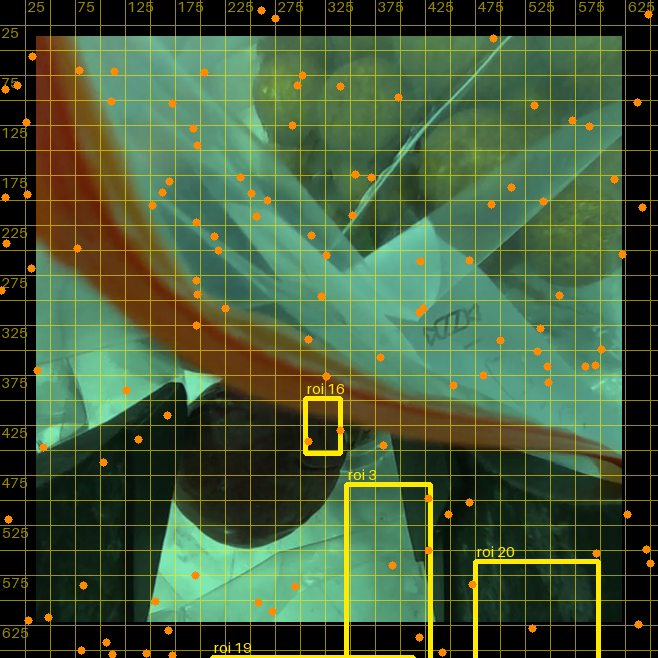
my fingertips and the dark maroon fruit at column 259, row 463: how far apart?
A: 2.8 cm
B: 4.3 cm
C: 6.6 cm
A

